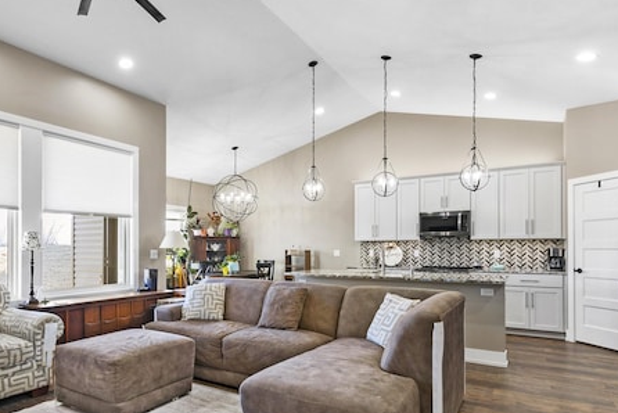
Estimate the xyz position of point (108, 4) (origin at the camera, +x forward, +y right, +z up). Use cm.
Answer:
(362, -176, 176)

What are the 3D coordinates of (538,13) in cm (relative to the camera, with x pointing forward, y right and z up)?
(354, 171, 145)

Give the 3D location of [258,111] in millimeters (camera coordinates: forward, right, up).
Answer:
(6418, -800, 1425)

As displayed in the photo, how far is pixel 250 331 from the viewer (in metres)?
3.64

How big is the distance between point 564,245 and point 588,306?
3.17 feet

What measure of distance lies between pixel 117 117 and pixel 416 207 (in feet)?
15.7

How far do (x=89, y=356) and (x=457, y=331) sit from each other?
2639 mm

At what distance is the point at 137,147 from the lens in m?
5.23

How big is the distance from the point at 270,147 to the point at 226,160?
0.91m

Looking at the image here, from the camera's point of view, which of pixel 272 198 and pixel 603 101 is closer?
pixel 603 101

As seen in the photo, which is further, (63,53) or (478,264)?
(478,264)

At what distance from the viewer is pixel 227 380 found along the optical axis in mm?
3465

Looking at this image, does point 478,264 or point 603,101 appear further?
point 478,264

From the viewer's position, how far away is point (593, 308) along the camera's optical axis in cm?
555

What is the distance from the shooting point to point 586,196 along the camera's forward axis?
5813 millimetres

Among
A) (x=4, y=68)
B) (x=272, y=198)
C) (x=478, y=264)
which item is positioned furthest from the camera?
(x=272, y=198)

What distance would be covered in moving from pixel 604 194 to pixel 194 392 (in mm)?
5346

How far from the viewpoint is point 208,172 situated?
27.9 ft

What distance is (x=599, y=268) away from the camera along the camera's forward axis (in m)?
5.55

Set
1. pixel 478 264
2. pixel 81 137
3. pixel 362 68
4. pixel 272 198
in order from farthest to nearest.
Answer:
pixel 272 198, pixel 478 264, pixel 362 68, pixel 81 137

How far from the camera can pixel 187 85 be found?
5215 mm

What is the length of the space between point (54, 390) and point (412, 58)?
4799 mm

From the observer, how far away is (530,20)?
3.67 meters
